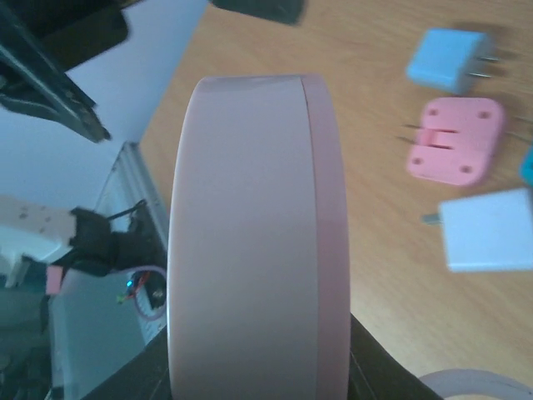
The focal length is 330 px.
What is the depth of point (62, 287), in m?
0.901
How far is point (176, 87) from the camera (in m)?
0.626
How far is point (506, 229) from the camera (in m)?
0.198
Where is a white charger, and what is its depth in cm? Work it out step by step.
Pixel: (487, 228)
Edges: (476, 196), (481, 270)
Apparent size = √((481 - 476)² + (270 - 196)²) = 74 px
Actual size ≈ 4.8 cm
Distance from the camera = focal length · actual size / apparent size = 330 · 4.8 / 74 = 21.4 cm
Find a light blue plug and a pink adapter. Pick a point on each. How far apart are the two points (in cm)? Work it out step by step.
Light blue plug: pixel (450, 54), depth ≈ 24.2 cm
Pink adapter: pixel (461, 128), depth ≈ 23.7 cm
Offset across the image ≈ 5.7 cm
Depth offset = 24.2 - 23.7 = 0.5 cm
Straight-line distance = √(offset across the image² + depth offset²) = √(5.7² + 0.5²) = 5.7 cm
